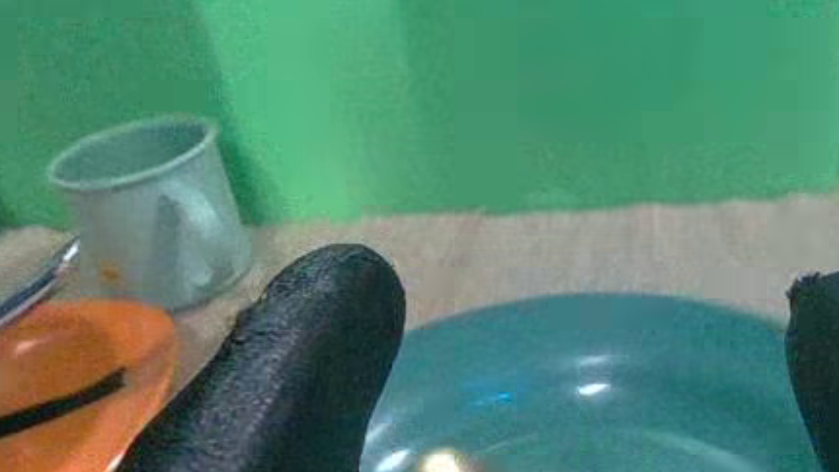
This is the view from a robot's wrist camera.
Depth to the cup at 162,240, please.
Roughly 14.9 inches.
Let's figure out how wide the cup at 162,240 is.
Probably around 2.8 inches.
